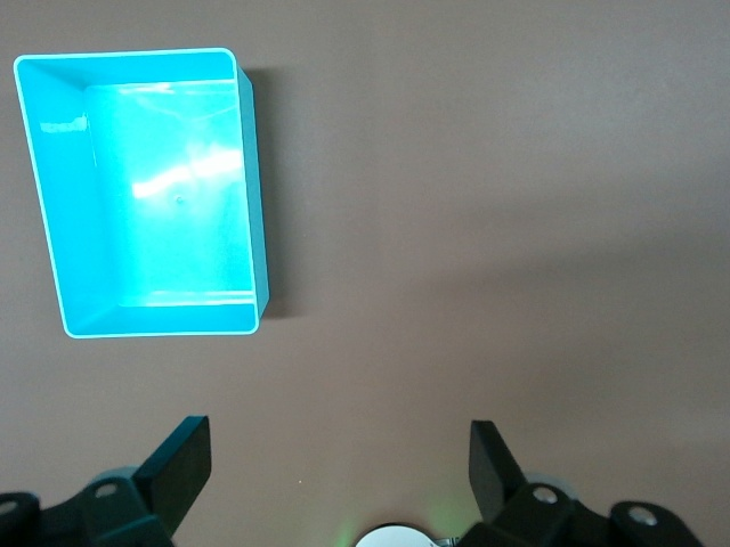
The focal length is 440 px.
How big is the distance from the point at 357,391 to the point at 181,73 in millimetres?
487

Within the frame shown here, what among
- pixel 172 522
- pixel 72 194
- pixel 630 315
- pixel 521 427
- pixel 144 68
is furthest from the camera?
pixel 521 427

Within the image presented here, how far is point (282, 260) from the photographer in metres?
0.616

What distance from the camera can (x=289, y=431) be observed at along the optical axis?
0.673 metres

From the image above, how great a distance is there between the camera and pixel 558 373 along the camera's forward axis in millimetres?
648

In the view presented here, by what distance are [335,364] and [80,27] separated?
0.552m

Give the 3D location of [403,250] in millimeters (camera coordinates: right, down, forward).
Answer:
(48, -39, 611)

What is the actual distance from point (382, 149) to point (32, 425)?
67.3cm

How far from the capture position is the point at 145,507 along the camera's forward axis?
0.351 feet

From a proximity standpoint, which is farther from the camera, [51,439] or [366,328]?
[51,439]

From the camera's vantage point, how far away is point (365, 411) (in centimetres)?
66.5

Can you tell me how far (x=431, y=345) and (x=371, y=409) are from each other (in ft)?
0.442

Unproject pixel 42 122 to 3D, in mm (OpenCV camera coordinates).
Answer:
(-379, -181, 509)

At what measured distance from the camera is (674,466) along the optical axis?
68.0 cm

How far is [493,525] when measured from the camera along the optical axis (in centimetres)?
8.9

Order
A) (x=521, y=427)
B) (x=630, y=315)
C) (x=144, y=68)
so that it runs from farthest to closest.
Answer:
(x=521, y=427)
(x=630, y=315)
(x=144, y=68)

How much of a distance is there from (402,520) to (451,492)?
9.2 cm

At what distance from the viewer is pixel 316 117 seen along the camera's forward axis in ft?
1.886

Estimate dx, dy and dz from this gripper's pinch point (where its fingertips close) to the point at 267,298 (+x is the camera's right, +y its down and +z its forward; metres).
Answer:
(-0.128, -0.035, 0.442)

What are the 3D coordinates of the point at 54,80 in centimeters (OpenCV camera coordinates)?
(-37.6, -23.7, 52.4)

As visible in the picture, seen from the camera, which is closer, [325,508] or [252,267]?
[252,267]

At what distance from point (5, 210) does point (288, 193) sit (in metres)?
0.393

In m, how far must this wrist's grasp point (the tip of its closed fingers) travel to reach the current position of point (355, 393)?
0.507

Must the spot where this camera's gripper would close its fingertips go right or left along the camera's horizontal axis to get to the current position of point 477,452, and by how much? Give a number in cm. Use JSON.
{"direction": "right", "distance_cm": 4.5}

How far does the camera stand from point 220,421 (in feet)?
2.200

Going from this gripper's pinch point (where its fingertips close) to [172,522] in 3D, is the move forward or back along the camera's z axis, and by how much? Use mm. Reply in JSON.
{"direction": "back", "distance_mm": 44}

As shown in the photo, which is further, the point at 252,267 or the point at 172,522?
the point at 252,267
